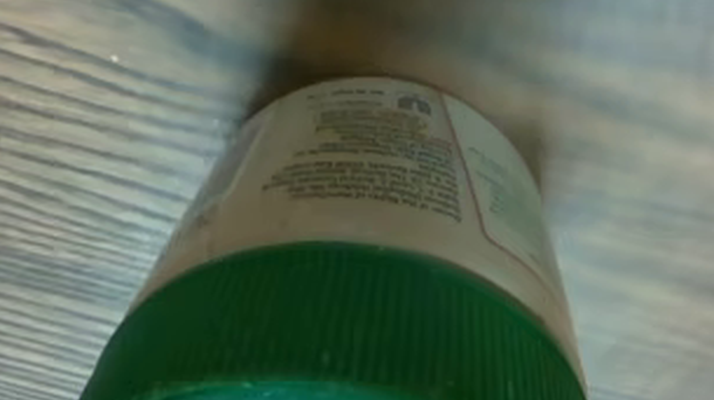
In terms of depth, which comes first from the camera: the surface at 703,232 or the surface at 270,323?
Answer: The surface at 270,323, it seems.
please estimate depth for the surface at 181,125
Use metres. A rough figure will do.
Answer: Maybe 0.16 metres.
Say the depth of the surface at 143,190. Use metres. A rough figure will do.
Answer: It's 0.16 metres away.
Estimate the distance between the camera and the surface at 277,347. Use metres. A rough figure will do.
Answer: I'd say 0.07 metres.
What is the depth value of the surface at 8,230, in metres? A rough figure will do.
Answer: Estimated at 0.17 metres.
